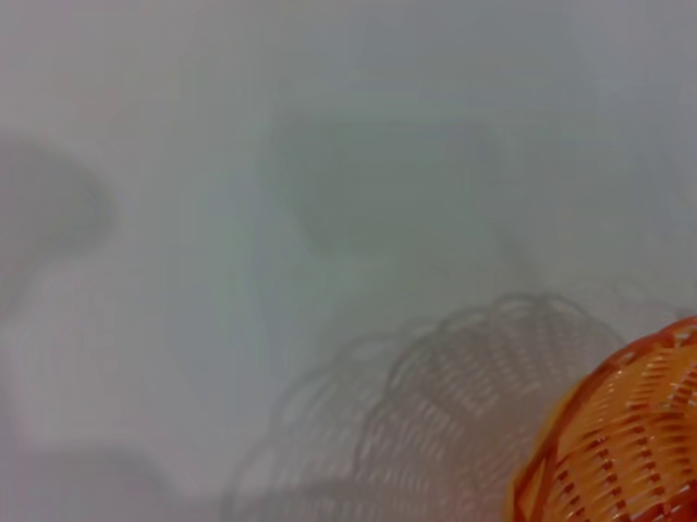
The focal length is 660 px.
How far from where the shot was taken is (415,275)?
0.254 metres

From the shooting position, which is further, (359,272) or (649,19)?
(649,19)

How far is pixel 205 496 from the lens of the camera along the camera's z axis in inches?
7.54

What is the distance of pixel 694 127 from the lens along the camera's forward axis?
0.398 meters

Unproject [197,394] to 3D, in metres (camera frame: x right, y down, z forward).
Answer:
(-0.042, 0.039, 0.197)

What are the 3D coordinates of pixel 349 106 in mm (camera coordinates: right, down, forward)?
(3, -61, 254)

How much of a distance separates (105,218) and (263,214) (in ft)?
0.168

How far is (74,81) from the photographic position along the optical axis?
0.198 metres

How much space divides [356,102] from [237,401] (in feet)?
0.405

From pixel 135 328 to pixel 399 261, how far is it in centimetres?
10.2

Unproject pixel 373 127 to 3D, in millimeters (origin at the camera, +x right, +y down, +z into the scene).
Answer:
(12, -53, 259)

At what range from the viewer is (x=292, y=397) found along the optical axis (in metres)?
0.214

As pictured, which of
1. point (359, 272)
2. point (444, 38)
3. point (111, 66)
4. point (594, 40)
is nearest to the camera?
point (111, 66)

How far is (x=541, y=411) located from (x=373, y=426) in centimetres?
8.6

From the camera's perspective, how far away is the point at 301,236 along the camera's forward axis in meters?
0.229

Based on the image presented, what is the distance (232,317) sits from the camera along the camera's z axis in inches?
8.21

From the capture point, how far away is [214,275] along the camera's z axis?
0.208 metres

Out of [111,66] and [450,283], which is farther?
[450,283]

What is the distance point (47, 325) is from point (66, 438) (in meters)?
0.030

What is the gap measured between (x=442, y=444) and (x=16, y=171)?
16.6 centimetres

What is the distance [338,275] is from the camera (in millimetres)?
234

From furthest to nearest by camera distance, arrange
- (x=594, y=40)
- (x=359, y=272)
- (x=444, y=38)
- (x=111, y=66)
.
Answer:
1. (x=594, y=40)
2. (x=444, y=38)
3. (x=359, y=272)
4. (x=111, y=66)

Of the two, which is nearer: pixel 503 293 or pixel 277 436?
pixel 277 436
